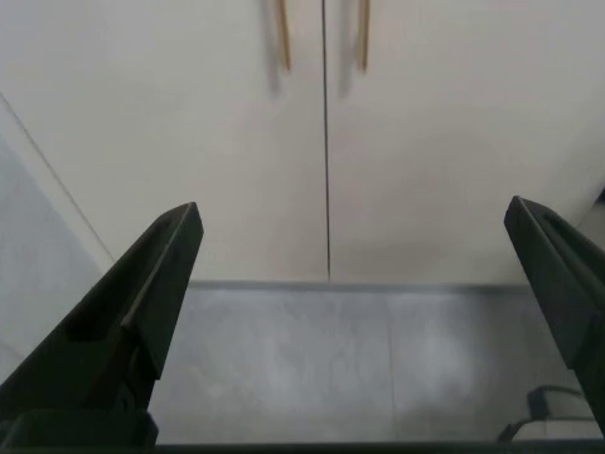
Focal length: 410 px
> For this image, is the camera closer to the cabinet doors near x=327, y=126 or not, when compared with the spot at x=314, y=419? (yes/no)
Yes.
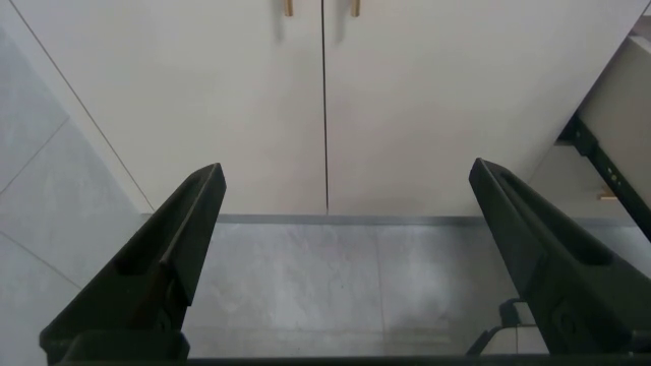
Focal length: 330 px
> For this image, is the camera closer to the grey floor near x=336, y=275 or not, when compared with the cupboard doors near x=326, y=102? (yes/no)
No.
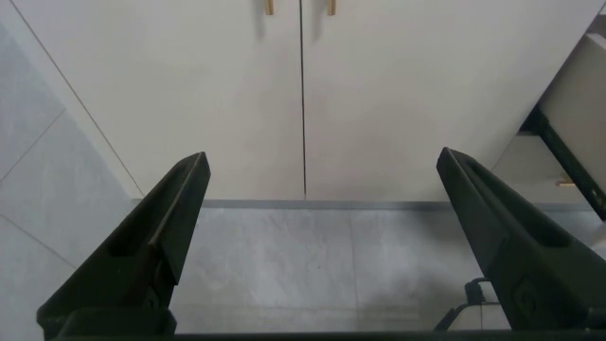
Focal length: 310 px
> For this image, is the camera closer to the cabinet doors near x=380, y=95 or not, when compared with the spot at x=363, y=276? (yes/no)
Yes.
